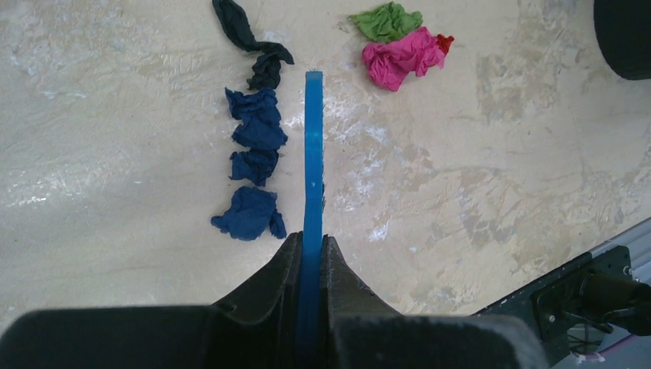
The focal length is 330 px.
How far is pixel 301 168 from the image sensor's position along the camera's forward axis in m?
0.31

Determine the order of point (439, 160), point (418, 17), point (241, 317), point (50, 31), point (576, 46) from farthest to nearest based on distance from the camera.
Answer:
point (576, 46) → point (439, 160) → point (418, 17) → point (50, 31) → point (241, 317)

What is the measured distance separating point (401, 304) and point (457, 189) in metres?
0.14

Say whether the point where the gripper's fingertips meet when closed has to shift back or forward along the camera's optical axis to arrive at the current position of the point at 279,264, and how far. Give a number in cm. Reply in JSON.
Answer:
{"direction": "back", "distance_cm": 4.2}

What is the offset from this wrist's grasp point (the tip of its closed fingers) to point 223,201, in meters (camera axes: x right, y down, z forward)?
(-0.085, -0.013, 0.135)

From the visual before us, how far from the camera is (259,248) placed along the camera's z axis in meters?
0.30

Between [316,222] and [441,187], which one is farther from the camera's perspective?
[441,187]

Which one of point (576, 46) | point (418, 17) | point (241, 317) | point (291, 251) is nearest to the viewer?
point (241, 317)

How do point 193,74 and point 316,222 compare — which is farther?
point 193,74

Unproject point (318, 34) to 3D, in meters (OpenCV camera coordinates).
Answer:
(-0.011, -0.142, 0.306)

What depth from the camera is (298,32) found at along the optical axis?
0.979 feet

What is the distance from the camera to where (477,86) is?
14.94 inches

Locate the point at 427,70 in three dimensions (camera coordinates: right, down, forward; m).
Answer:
(0.094, -0.113, 0.319)

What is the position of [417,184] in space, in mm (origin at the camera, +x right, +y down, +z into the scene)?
(93, -3, 356)

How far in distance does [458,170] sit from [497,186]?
0.213 feet

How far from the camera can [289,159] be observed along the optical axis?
0.30 metres

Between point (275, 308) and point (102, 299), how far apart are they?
10.02 inches

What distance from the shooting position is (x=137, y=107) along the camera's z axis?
10.06 inches

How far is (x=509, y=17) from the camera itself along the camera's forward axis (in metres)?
0.39

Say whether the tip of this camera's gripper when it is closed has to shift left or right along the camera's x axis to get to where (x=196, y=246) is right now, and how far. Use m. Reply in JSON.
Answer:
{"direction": "left", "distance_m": 0.105}

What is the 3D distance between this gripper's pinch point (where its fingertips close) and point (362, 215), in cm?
19.0

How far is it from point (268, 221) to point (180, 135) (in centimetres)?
10.1

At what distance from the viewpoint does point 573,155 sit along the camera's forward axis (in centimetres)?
45.0

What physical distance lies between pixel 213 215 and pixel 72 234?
10.1 centimetres

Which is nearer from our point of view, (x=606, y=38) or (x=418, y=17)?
(x=418, y=17)

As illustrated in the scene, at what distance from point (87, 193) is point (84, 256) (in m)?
0.05

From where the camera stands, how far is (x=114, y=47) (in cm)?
24.7
